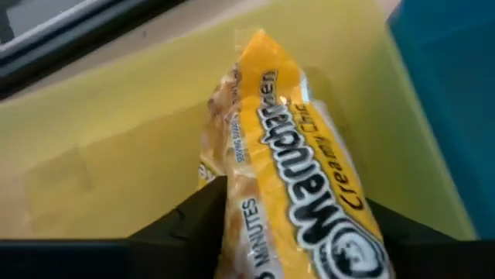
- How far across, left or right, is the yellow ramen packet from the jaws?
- 0.2 centimeters to the right.
